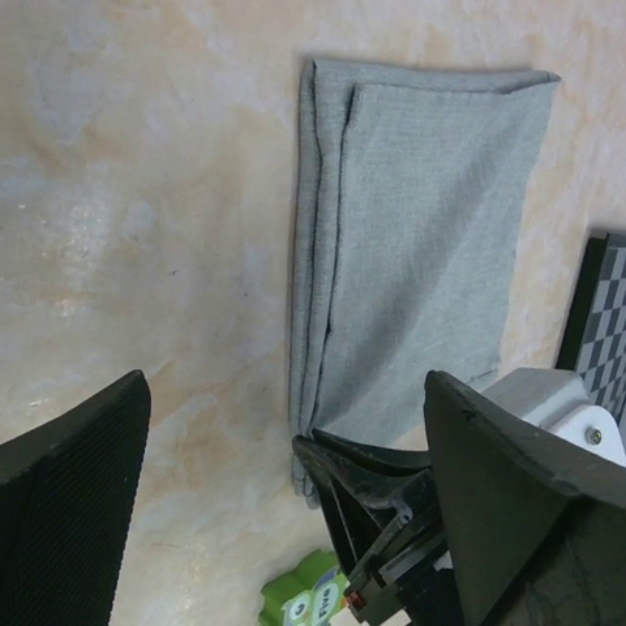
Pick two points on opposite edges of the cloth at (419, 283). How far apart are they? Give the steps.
Actual size ≈ 24.7 cm
Edge pixels: (413, 427), (430, 72)
Size in the image = √((430 - 413)² + (427 - 72)²) = 355 px
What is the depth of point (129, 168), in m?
0.22
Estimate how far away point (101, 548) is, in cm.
11.0
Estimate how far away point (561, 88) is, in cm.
45.9
